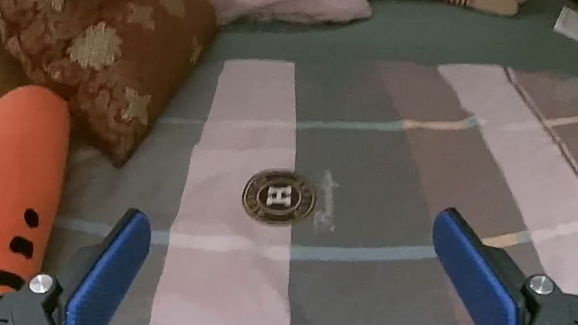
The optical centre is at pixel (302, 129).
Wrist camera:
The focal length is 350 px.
What are the coordinates, in cm, of the round logo in a camera-centered frame with axes x right, y down, z forward?

(-1.5, 9.0, 38.4)

